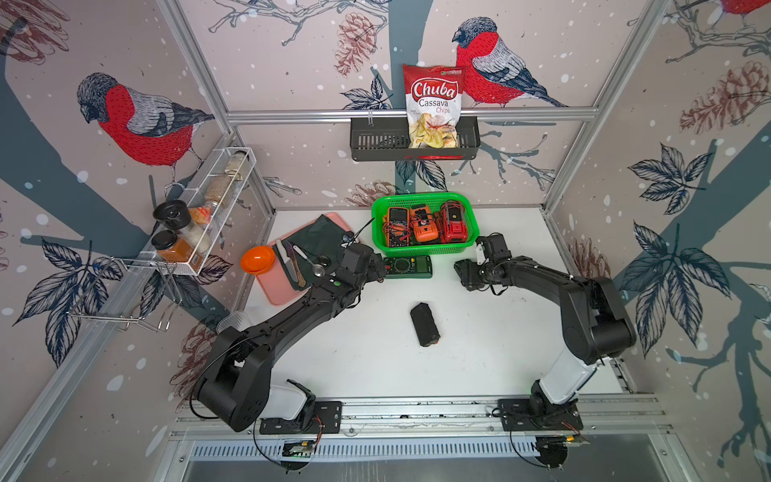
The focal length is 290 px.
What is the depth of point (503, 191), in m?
1.246
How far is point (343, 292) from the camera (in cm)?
61.1
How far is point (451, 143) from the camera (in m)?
0.888
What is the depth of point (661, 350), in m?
0.758
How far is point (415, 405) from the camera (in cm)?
77.5
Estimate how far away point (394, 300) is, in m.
0.970
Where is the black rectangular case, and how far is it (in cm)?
(427, 332), 87.0 cm
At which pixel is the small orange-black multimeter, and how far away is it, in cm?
(396, 221), 106.1 cm
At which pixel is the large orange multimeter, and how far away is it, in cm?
(425, 227), 104.3 cm
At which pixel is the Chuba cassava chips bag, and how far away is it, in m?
(434, 93), 0.828 m
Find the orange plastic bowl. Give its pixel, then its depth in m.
(258, 259), 1.033 m
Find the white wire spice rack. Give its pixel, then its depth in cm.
(197, 216), 69.5 cm
